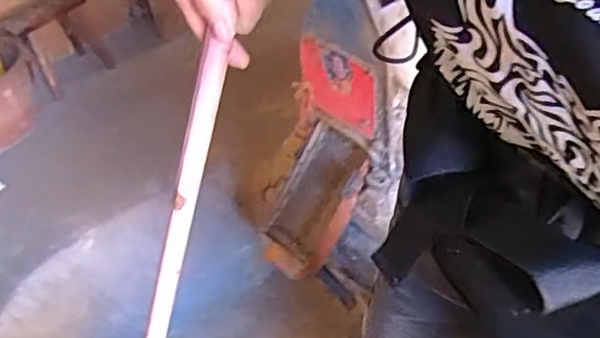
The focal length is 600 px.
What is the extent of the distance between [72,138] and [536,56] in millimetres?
2136

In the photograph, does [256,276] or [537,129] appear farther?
[256,276]

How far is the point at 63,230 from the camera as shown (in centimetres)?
174.9

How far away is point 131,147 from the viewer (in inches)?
81.78

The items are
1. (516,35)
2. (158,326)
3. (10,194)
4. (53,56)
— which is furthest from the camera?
(53,56)

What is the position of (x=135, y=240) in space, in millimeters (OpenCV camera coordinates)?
(-500, 216, 1807)

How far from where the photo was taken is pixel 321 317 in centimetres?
178.1

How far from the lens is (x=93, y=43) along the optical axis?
8.327ft

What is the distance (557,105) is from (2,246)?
1800 millimetres

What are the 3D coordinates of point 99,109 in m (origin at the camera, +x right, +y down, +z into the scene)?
(-0.773, -0.228, 2.288)

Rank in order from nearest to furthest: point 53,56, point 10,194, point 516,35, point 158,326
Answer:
1. point 516,35
2. point 158,326
3. point 10,194
4. point 53,56

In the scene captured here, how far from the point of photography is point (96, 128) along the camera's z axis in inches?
85.43

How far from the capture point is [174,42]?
2470mm

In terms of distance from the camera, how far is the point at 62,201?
1.86 m

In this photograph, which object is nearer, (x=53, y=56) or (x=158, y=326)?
(x=158, y=326)

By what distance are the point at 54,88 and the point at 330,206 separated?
1435mm

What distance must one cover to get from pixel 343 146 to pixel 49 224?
91.5 centimetres

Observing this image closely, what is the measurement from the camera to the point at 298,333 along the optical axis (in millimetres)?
1741

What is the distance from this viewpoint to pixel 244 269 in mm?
1847

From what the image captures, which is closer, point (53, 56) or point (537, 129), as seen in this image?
point (537, 129)

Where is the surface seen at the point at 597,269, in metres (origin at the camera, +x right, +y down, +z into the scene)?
(0.122, 0.042, 0.254)

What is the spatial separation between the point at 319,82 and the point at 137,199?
0.77 m

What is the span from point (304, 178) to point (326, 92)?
254 millimetres
